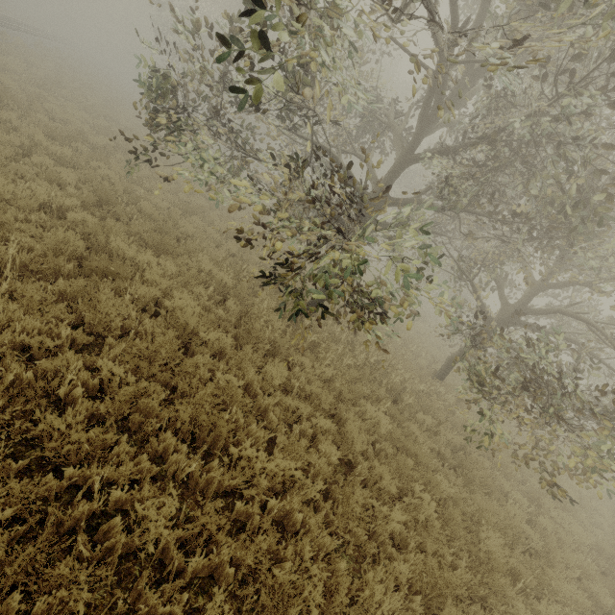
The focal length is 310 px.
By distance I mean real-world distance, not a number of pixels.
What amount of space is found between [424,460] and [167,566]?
5046 mm

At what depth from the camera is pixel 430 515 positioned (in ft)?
17.6

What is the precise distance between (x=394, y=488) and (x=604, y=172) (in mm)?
6572

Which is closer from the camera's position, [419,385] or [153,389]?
[153,389]

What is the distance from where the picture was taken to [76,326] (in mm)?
4852

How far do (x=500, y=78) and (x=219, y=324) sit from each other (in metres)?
6.35

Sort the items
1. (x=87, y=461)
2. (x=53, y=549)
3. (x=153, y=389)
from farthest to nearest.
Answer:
(x=153, y=389), (x=87, y=461), (x=53, y=549)

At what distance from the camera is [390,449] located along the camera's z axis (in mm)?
5934

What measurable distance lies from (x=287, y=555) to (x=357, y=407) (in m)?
3.63

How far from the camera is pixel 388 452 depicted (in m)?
6.39

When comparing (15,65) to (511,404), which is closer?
(511,404)

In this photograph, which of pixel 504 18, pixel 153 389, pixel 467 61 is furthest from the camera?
pixel 467 61

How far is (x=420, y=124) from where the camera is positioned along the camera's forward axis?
801 centimetres

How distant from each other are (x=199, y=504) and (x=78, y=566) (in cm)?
143

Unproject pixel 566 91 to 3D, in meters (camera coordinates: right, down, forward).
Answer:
(4.05, -3.37, 4.81)

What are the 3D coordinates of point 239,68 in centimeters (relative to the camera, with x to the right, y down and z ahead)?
(-65, -229, 295)

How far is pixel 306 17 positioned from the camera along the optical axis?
2.40 m

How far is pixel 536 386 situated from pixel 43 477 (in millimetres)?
8337

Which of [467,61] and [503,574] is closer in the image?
[503,574]

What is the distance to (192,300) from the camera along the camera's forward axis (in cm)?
636

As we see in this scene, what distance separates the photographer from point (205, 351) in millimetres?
5707

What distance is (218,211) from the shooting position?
45.1 feet
